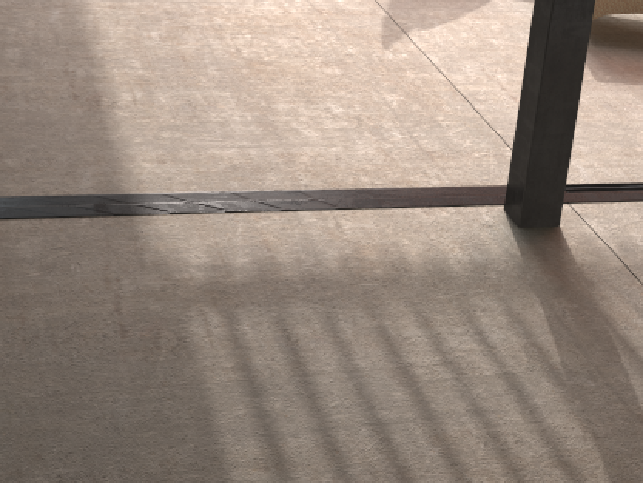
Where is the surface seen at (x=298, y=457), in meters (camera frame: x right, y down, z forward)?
(-0.04, 0.41, 2.76)

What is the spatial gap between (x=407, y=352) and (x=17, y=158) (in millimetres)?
1413

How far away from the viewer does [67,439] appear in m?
2.76

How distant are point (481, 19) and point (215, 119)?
174 centimetres

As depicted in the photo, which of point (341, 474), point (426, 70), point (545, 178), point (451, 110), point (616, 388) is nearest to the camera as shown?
point (341, 474)

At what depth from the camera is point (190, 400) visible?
2906 mm

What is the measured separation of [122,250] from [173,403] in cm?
68

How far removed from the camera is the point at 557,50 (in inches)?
140

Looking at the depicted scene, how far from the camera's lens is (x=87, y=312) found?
319cm

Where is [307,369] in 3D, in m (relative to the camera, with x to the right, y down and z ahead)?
(-0.02, 0.27, 3.04)

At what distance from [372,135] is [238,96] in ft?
1.65

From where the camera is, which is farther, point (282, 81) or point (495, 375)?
point (282, 81)

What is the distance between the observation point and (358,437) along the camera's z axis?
9.28 ft

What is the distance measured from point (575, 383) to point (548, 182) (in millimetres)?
816

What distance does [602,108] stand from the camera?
4791mm

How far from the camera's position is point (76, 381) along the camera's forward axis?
2.94 metres

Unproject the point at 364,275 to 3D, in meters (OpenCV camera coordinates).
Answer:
(0.11, 0.08, 3.45)

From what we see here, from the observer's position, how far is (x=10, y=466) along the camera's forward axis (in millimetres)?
2673

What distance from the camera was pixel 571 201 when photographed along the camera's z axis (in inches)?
156

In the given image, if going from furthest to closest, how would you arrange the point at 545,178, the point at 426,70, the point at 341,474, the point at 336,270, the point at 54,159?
the point at 426,70 → the point at 54,159 → the point at 545,178 → the point at 336,270 → the point at 341,474

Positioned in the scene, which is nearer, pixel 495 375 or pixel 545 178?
pixel 495 375

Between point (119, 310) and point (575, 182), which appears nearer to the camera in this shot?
point (119, 310)

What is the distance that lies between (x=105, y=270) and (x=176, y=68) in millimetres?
1538
